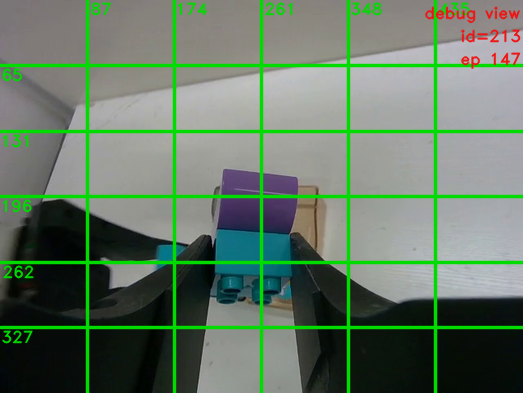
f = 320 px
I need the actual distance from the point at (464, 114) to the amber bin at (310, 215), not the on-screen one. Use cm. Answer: 25.4
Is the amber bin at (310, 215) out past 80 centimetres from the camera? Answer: Nope.
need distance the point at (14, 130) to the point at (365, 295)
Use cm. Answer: 97.0
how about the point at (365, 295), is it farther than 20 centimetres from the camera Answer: Nope.
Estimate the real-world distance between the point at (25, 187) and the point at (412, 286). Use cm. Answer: 90.2
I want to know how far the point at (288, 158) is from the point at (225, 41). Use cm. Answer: 23.3
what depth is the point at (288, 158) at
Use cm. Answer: 53.1
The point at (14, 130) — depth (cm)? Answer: 78.5
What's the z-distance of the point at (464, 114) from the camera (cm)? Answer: 44.3
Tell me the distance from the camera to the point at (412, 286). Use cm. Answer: 39.9
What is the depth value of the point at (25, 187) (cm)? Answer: 81.1
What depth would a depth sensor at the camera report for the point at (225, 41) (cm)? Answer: 55.5
